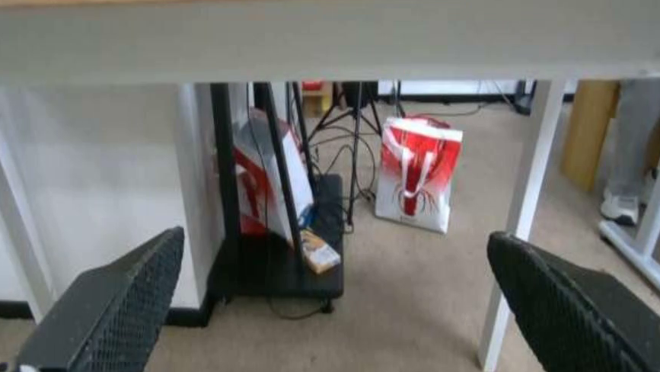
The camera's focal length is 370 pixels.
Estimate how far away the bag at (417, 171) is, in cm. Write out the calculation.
Actual size ≈ 26.6 cm
Edges: (380, 166), (450, 177)
Apparent size = sqrt((450 - 380)^2 + (177 - 166)^2) = 71 px
Distance = focal length * actual size / apparent size = 370 * 26.6 / 71 = 138.6 cm
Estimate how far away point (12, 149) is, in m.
0.95
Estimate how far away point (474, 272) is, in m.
1.30
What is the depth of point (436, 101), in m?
2.93
